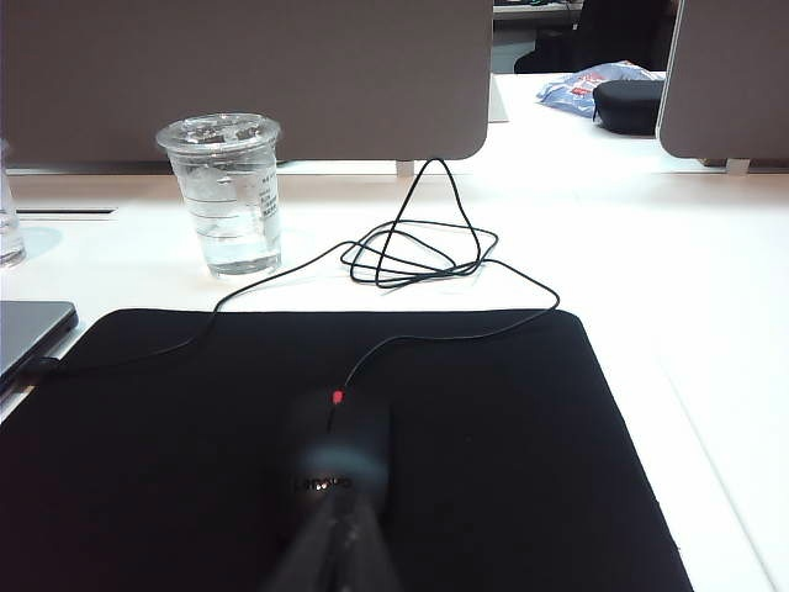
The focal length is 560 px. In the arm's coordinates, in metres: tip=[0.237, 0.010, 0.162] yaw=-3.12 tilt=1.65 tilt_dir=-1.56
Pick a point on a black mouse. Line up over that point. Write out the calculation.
Black mouse: at (334, 439)
Spot straight below the gripper: below the image
Error right in the image ≈ -0.028 m
Error up in the image ≈ 0.139 m
Image right, in the arm's axes = (cos(yaw), sin(yaw)) = (cos(-3.12), sin(-3.12)) = (-1.000, -0.022)
Image up, in the arm's axes = (-sin(yaw), cos(yaw)) = (0.022, -1.000)
Move = error right * image right + error up * image up = -0.028 * (-1.000, -0.022) + 0.139 * (0.022, -1.000) = (0.031, -0.138) m
Target = tip + move = (0.237, 0.010) + (0.031, -0.138) = (0.268, -0.128) m
Distance to move = sqrt(0.031^2 + (-0.138)^2) = 0.141 m
Lined up to begin with (within 0.02 m)? 0.141 >= 0.02, so no
